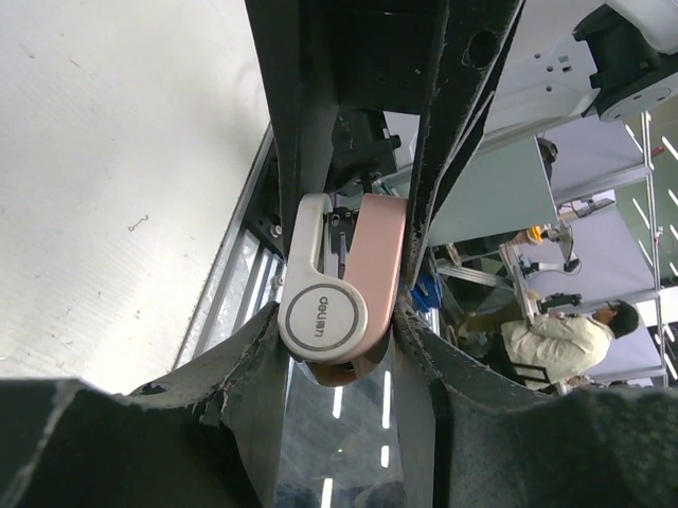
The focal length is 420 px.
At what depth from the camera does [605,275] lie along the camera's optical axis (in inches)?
131.43

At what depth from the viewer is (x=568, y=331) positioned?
251.3 centimetres

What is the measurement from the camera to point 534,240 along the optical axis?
297.9 centimetres

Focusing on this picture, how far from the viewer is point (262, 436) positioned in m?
0.091

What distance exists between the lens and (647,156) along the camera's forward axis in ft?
8.963

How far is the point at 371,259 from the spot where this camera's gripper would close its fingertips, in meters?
0.029

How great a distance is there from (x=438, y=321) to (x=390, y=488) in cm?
45.0

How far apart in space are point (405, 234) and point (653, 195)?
4028 mm

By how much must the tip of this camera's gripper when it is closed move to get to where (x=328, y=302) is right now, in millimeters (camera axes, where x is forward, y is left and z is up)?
(-30, 3, 5)

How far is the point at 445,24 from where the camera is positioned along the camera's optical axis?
11.0 cm

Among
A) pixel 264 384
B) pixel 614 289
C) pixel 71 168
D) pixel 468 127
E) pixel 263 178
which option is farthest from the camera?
pixel 614 289

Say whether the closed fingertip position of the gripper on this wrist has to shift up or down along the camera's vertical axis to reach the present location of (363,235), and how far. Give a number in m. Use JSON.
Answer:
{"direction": "up", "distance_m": 0.025}

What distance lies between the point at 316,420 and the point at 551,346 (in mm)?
2535

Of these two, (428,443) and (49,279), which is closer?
(428,443)

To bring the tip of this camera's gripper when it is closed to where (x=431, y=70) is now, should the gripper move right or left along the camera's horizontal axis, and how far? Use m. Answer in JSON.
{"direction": "right", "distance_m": 0.026}

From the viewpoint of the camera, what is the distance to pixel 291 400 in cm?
40.2

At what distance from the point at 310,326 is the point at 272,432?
1.14 inches

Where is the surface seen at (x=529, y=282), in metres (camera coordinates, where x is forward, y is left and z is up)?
(3.537, -1.622, -0.204)

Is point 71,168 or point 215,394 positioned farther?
point 71,168

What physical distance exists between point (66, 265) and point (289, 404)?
0.233 m

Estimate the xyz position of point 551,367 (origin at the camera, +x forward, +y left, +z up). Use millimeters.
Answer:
(2518, -1294, -670)

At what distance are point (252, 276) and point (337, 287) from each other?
0.294m

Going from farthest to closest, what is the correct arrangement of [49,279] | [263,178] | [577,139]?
[577,139] > [263,178] > [49,279]

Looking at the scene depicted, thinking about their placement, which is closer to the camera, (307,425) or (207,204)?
(207,204)

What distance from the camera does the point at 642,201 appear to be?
10.749 ft

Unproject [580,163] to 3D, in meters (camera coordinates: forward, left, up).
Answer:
(2.869, -1.676, 0.660)

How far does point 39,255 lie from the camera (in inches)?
9.34
